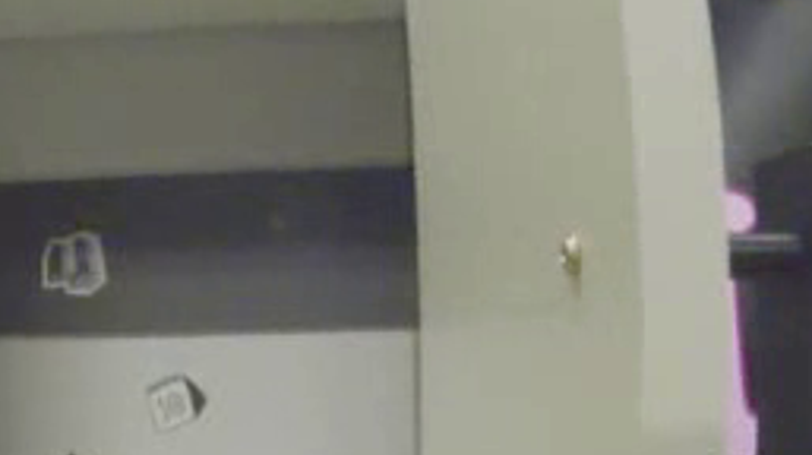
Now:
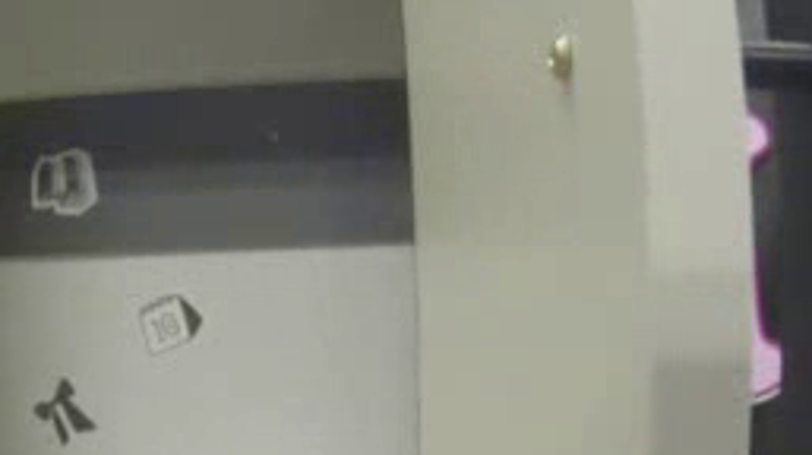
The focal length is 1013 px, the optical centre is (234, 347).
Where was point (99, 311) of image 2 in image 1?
[107, 389]
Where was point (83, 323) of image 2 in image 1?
[91, 400]
